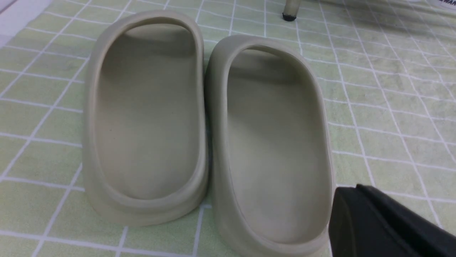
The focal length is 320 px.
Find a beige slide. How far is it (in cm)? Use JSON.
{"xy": [144, 144], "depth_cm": 25.1}
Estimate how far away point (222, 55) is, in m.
0.27
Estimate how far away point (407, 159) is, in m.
0.31
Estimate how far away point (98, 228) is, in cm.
21.3
